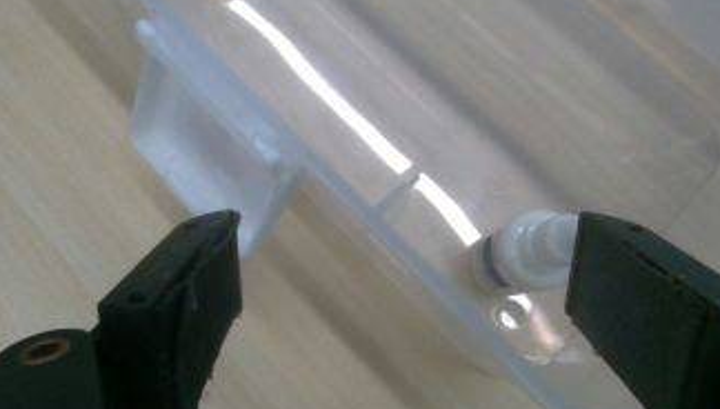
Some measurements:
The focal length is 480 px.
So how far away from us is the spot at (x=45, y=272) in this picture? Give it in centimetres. 22.7
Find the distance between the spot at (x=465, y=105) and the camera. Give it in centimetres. 24.5
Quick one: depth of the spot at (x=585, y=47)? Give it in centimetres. 25.2
